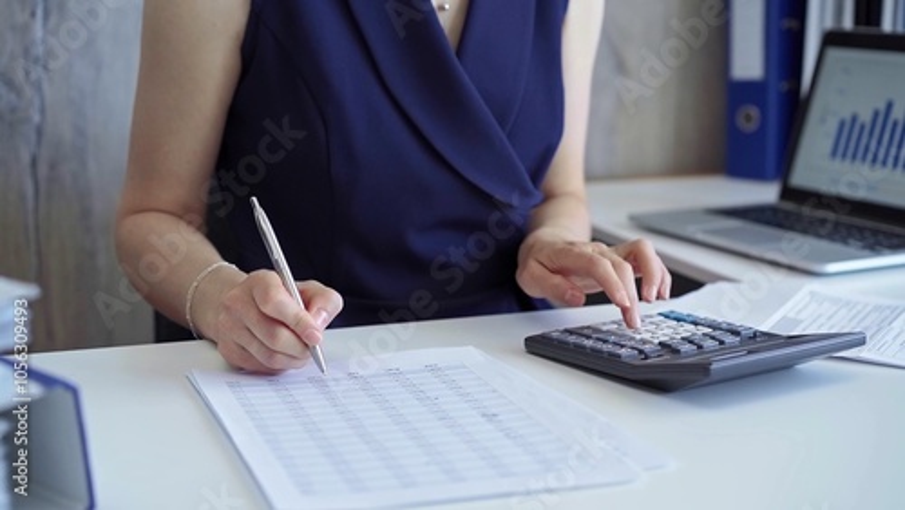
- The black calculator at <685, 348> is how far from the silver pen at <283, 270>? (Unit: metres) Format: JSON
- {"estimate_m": 0.26}
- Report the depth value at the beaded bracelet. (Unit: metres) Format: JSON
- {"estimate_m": 1.29}
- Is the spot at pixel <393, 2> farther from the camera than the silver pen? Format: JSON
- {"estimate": true}
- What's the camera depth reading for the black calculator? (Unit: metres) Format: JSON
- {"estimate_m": 1.18}
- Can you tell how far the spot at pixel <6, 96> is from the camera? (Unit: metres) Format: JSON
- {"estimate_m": 1.77}
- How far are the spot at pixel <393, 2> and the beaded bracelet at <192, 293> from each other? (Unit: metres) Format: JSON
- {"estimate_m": 0.29}
